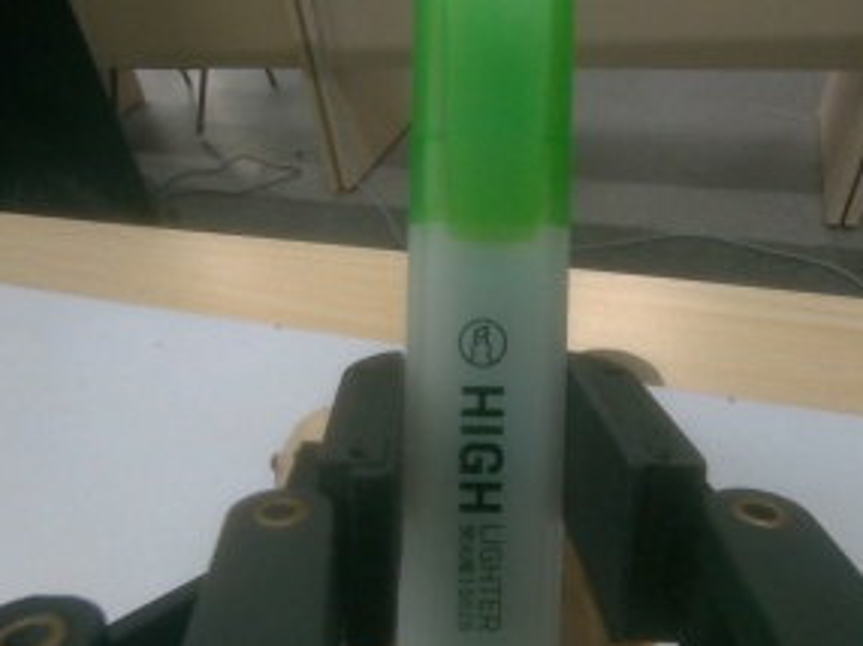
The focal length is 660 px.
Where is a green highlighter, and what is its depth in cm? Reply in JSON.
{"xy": [484, 375], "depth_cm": 8.6}
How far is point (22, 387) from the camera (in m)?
0.313
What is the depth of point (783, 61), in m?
1.269
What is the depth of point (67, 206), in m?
1.248
